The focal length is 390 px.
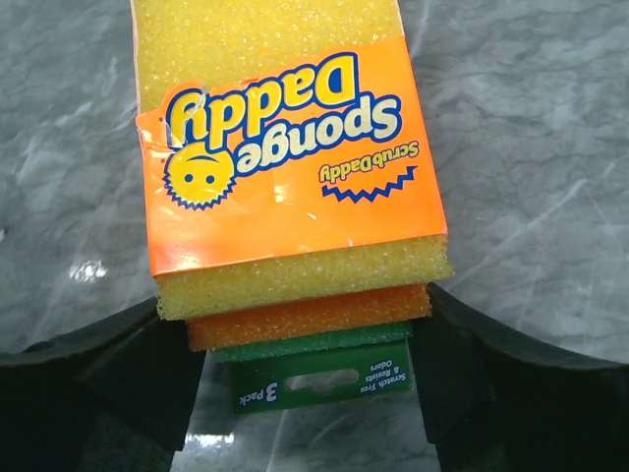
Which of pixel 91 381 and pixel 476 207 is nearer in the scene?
pixel 91 381

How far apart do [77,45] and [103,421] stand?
179mm

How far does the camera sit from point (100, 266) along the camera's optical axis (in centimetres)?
15.8

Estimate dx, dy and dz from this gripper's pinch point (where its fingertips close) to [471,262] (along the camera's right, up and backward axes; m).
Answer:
(0.064, 0.007, -0.004)

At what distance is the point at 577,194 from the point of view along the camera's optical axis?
156 mm

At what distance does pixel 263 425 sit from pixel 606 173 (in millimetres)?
170

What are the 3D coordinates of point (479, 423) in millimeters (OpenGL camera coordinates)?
(32, -38, -77)

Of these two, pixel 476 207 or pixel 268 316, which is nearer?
pixel 268 316

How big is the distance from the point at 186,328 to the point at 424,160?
8.1 cm

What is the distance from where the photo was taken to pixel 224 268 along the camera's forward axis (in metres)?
0.088

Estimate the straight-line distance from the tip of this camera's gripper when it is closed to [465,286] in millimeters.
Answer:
61

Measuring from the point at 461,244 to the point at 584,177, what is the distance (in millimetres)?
59

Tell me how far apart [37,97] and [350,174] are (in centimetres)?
16.8

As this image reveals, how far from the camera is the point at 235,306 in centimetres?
9.0

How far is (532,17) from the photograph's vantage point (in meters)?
0.173

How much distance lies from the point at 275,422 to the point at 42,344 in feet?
0.293

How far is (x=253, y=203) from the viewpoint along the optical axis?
90mm

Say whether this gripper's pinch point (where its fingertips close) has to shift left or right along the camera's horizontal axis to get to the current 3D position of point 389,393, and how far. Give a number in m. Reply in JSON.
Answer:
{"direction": "right", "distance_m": 0.031}

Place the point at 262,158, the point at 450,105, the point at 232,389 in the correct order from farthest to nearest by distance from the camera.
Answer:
the point at 450,105, the point at 232,389, the point at 262,158

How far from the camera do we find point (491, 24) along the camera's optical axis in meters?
0.173

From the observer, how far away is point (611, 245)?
15.2cm

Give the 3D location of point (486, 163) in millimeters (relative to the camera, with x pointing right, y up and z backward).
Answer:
(69, 29, -160)

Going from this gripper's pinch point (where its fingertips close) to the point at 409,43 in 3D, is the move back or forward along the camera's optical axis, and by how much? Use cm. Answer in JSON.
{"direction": "forward", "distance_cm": 2.4}

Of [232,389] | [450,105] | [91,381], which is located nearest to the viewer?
[91,381]

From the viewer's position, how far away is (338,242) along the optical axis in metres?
0.087

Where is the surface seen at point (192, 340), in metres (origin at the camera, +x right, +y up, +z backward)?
(-0.036, -0.030, -0.107)

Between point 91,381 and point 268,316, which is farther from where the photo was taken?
point 268,316
